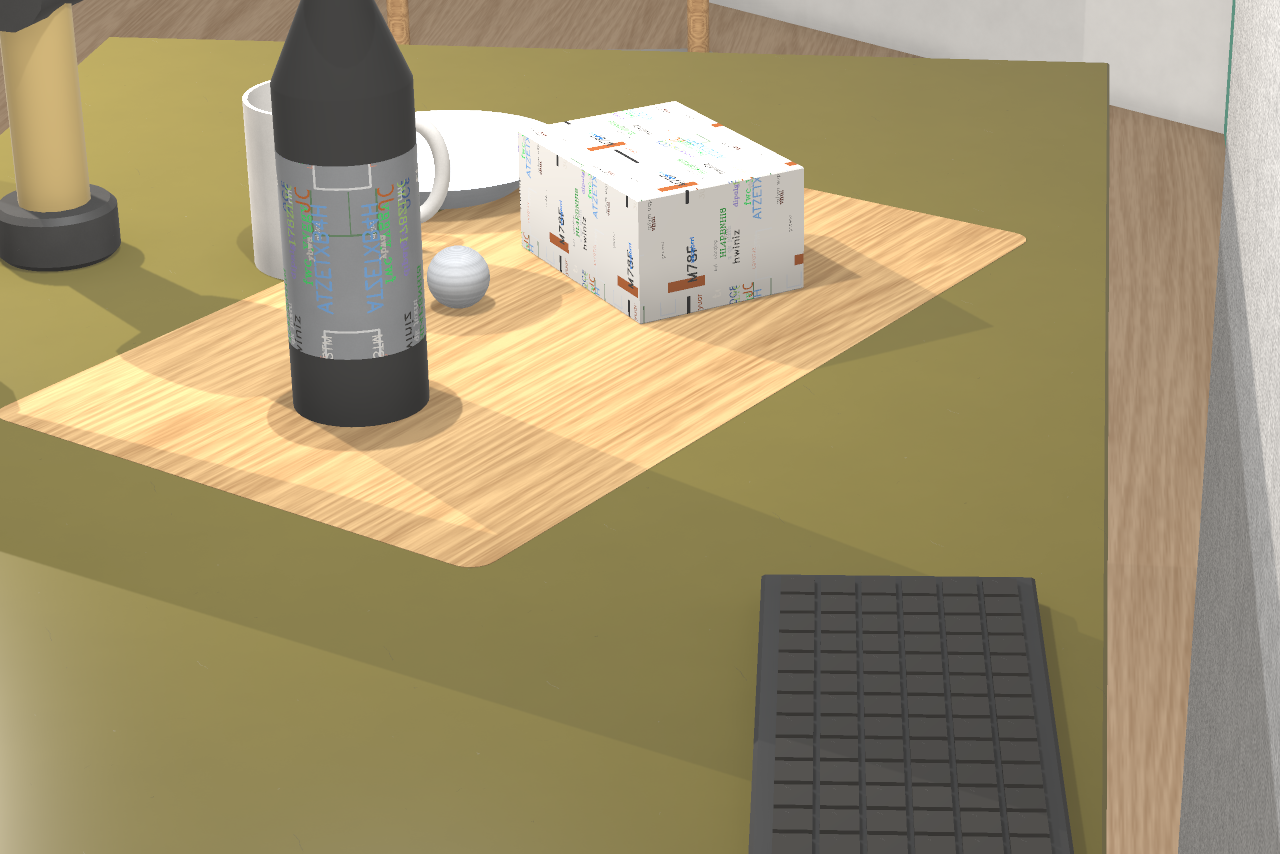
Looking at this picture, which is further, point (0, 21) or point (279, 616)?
point (0, 21)

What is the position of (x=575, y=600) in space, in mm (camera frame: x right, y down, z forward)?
(-31, 83, 1387)

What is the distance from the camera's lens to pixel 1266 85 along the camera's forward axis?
5.815ft

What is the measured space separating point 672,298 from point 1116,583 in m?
1.697

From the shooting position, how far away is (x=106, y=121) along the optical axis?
2086 millimetres

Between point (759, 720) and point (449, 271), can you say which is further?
point (449, 271)

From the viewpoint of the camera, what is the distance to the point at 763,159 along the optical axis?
1740 mm

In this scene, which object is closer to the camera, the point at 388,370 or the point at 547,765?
the point at 547,765

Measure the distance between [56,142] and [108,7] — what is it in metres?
3.933

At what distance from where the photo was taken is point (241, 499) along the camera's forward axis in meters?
1.498

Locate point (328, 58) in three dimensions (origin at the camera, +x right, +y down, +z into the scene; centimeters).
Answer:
(-16.2, -19.2, 150.3)

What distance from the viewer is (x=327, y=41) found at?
4.931 feet

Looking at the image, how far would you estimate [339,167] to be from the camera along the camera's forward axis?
1.518m

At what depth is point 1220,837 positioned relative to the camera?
1.893 m

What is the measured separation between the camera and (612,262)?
5.652ft

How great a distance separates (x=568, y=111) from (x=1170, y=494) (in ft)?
5.322

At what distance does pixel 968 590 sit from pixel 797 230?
1.437 ft
